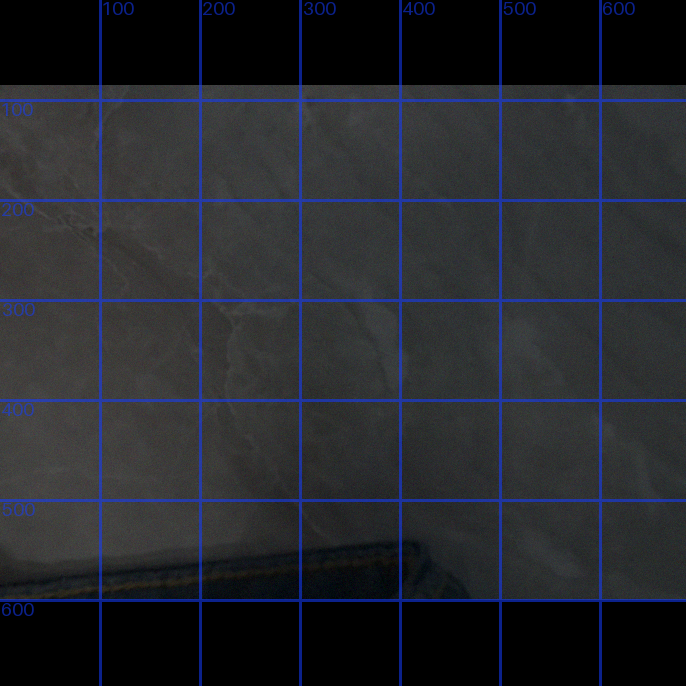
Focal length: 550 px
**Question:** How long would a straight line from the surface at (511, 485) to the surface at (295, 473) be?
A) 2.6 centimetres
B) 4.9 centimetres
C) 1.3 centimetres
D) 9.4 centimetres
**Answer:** B

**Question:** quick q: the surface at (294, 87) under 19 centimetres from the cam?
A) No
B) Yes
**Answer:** B

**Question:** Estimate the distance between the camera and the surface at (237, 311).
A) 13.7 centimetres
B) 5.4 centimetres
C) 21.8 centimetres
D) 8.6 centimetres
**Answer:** A

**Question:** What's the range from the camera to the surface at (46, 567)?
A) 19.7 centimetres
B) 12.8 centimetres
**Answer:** B

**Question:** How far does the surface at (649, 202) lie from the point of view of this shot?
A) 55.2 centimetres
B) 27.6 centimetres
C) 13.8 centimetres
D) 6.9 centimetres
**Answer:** C

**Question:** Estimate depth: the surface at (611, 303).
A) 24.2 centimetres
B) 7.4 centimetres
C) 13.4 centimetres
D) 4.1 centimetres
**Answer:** C

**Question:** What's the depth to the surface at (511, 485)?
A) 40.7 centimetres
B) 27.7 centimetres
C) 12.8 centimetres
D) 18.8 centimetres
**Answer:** C

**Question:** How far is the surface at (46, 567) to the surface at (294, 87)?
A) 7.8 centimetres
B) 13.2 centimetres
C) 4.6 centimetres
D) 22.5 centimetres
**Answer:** B

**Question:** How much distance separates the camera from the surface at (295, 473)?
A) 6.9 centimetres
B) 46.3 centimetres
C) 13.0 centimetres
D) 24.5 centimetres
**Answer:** C

